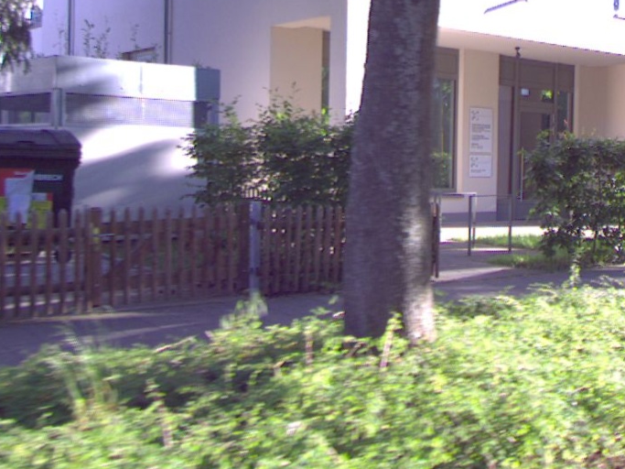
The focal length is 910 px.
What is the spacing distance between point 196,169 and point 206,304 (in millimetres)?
5166

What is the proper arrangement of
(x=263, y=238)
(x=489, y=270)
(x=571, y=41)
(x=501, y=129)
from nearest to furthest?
(x=263, y=238)
(x=489, y=270)
(x=571, y=41)
(x=501, y=129)

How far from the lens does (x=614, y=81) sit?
2207 centimetres

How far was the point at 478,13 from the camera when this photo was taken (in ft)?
52.3

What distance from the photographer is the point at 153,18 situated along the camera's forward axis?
19.8 meters

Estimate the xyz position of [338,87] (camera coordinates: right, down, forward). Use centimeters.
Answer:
(42, -229, 1457)

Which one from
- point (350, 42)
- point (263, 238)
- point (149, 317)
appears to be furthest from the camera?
point (350, 42)

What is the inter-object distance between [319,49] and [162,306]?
9.72 meters

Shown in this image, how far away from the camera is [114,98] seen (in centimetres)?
1279

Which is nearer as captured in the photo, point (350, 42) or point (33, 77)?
point (33, 77)

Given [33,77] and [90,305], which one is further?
[33,77]

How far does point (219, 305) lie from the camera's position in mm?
7896

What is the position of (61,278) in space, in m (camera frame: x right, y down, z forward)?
(-1.97, 0.33, 7.40)

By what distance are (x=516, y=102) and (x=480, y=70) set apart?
57.6 inches

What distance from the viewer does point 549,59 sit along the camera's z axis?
2073 cm

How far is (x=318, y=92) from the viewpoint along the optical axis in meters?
16.8

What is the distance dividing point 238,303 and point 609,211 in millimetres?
6272

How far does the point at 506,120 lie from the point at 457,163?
4.71m

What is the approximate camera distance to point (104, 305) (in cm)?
779

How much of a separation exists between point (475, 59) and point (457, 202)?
9.81 ft

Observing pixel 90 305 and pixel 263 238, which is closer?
pixel 90 305

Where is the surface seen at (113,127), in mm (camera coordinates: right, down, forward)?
(-2744, -1442, 12841)

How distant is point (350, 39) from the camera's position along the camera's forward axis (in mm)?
14315
